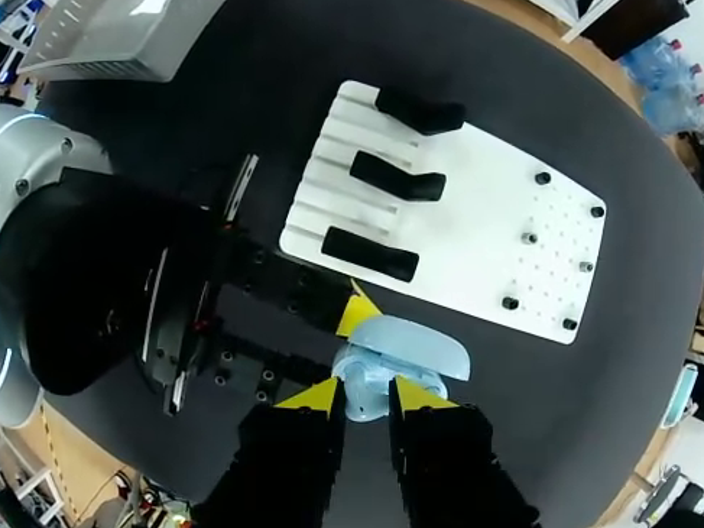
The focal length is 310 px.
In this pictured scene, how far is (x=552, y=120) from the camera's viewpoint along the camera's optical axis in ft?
0.79

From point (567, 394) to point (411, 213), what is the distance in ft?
0.86

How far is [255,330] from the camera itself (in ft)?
0.80

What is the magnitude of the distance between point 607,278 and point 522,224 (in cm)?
13.9

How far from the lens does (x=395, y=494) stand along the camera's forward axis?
252 millimetres

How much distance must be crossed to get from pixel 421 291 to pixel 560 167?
19.3 centimetres

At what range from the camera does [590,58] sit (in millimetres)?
991

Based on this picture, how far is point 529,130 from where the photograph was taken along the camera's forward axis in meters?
0.24

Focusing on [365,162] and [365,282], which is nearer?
[365,162]

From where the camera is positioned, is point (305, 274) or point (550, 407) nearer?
point (305, 274)

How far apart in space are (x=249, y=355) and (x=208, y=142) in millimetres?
202

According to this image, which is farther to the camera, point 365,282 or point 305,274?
point 365,282

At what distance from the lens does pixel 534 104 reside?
241 millimetres

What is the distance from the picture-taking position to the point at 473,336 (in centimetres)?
24.7

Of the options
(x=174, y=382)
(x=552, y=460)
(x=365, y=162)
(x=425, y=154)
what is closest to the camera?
(x=174, y=382)

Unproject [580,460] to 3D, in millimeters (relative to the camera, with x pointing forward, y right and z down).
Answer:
(259, 301, 267)

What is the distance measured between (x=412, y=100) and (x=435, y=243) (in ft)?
0.38

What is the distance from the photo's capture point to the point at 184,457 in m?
0.24

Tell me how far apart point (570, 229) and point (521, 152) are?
0.09 meters

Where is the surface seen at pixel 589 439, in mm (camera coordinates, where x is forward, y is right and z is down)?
(258, 303, 230)

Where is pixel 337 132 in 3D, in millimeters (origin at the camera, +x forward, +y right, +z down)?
(232, -13, -106)

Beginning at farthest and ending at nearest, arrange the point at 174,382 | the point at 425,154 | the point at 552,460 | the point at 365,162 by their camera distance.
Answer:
the point at 552,460 > the point at 425,154 > the point at 365,162 > the point at 174,382

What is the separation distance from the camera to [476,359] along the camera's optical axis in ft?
0.81
